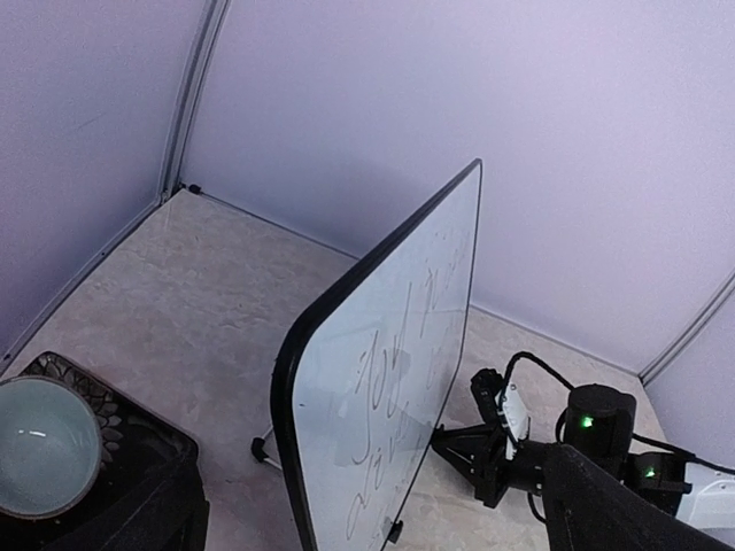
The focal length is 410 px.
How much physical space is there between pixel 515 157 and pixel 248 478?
23.69 inches

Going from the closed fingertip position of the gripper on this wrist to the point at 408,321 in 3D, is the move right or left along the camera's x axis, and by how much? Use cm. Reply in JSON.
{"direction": "right", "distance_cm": 2.1}

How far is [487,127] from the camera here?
60.5 cm

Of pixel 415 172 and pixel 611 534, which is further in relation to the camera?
pixel 415 172

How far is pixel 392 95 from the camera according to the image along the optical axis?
58.9cm

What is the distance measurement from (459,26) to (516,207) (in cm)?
32.1

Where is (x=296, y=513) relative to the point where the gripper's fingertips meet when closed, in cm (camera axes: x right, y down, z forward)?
(-3.2, 5.0, 5.6)

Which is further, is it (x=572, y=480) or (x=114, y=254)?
(x=114, y=254)

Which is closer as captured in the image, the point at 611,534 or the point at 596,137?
the point at 611,534

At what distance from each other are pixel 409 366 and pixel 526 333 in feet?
1.910

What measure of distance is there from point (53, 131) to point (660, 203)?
0.953m

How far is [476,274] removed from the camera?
759 mm

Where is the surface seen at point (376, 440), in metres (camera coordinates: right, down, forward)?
(0.004, 0.094, 0.219)

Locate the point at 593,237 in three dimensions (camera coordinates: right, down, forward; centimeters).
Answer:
(42.9, -7.5, 69.2)

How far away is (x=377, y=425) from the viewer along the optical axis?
217 mm

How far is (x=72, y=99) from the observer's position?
1.053 feet

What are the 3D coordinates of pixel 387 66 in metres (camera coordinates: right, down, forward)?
(0.029, -0.322, 0.564)

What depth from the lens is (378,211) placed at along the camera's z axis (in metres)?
0.702

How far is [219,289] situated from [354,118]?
0.335m

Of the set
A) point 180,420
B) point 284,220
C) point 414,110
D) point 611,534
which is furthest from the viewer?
point 284,220

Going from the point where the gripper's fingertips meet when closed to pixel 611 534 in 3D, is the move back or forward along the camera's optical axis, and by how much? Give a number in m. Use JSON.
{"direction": "back", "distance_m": 0.034}

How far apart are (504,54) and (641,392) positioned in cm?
79.9

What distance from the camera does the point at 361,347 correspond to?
169 mm

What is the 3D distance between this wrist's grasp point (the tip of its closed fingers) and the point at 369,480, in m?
0.150

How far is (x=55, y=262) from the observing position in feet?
1.330

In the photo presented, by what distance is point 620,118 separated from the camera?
0.565 metres

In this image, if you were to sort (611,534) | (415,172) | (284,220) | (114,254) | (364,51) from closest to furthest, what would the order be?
(611,534), (114,254), (364,51), (415,172), (284,220)
